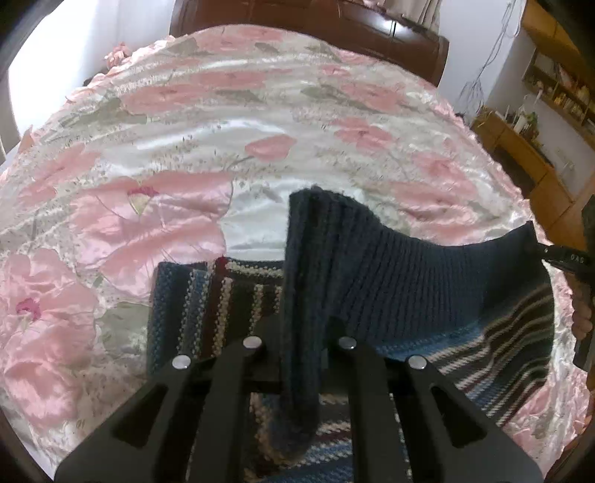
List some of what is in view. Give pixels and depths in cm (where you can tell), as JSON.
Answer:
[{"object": "dark wooden headboard", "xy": [316, 18]}, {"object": "striped sweater", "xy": [409, 268]}, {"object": "bed", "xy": [185, 130], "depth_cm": 29.3}]

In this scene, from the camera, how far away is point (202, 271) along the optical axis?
0.18 m

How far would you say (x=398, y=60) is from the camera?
96.8 cm

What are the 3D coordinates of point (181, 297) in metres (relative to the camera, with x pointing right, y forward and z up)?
(-0.092, 0.157, -0.042)

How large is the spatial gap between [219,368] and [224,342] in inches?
3.78

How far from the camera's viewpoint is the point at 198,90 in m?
0.39

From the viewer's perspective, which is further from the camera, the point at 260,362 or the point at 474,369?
the point at 474,369

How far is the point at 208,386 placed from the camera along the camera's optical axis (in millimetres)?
63

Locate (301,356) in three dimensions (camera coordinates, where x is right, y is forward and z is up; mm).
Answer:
(1, 75, -40)

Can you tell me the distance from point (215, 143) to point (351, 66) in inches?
35.43

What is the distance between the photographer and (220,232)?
214mm

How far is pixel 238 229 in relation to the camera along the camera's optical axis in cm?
22.2

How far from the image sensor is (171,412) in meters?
0.04

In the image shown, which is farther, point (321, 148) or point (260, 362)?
point (321, 148)

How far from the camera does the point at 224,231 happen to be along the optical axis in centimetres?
21.6

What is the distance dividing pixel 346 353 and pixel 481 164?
0.85m

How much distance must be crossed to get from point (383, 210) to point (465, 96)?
2031 mm

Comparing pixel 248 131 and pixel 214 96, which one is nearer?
pixel 248 131
